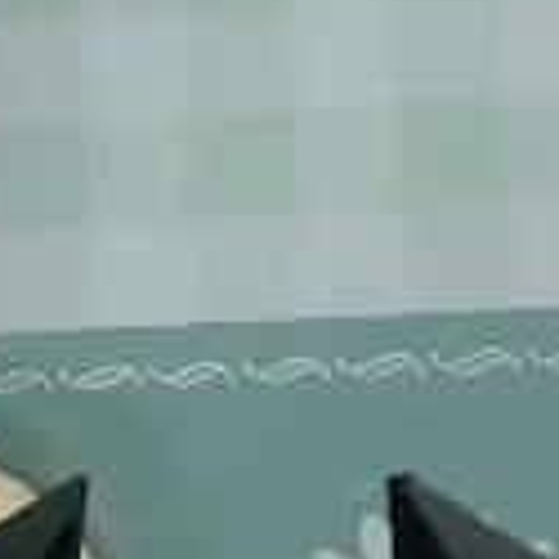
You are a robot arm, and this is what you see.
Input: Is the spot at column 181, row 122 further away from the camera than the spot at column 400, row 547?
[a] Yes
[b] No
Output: a
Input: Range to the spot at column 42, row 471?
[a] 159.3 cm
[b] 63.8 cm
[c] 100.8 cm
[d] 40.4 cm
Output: d
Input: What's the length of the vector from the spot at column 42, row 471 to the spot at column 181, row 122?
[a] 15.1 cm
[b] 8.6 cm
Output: a
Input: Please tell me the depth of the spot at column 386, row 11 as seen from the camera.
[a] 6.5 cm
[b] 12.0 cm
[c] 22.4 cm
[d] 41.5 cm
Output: d
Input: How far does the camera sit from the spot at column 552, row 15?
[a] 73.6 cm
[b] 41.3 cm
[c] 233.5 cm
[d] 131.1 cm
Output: b
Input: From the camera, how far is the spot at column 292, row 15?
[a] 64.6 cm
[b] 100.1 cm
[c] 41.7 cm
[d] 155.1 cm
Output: c
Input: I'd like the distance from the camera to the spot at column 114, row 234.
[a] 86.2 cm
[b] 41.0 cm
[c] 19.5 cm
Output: b
